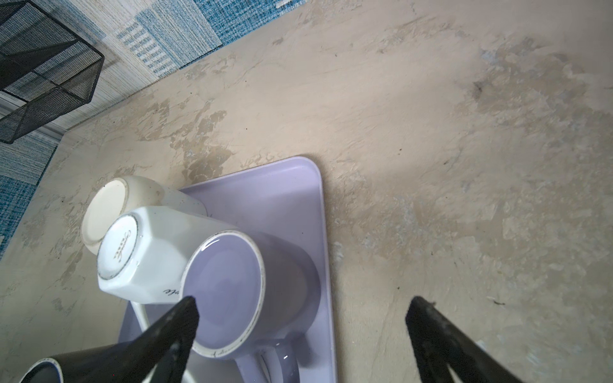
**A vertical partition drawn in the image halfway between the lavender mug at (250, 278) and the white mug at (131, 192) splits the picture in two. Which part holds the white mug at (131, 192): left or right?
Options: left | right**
left

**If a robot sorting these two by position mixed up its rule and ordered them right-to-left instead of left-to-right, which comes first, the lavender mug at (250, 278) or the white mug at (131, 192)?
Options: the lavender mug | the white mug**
the lavender mug

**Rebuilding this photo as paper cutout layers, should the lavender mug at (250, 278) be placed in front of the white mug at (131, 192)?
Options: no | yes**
yes

